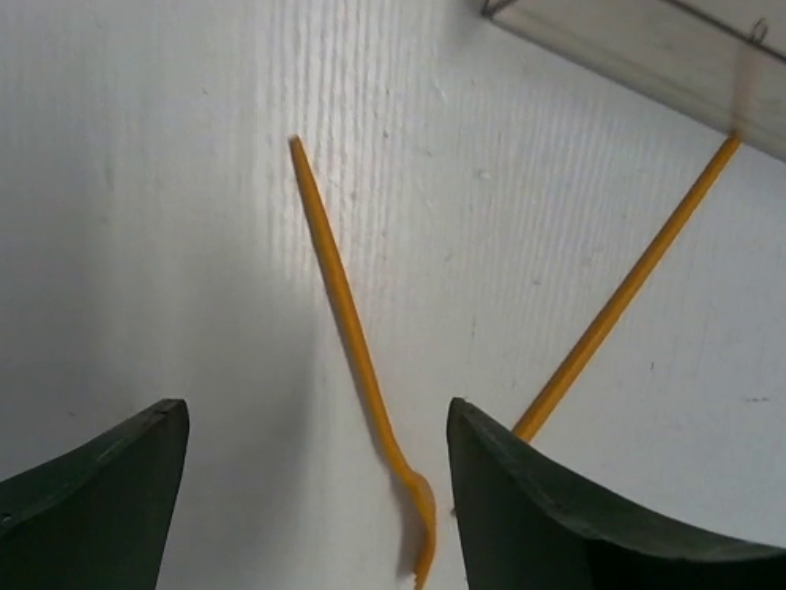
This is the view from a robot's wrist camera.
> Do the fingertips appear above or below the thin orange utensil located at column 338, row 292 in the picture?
The fingertips appear below the thin orange utensil located at column 338, row 292 in the picture.
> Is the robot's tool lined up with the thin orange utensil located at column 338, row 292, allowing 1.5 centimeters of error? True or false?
False
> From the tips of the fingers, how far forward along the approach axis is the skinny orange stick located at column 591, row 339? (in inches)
Something like 3.1 inches.
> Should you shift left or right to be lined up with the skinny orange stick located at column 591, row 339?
Right, judging by the image.
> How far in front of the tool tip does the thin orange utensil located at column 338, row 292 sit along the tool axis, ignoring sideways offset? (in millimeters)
About 72 millimeters, forward only.
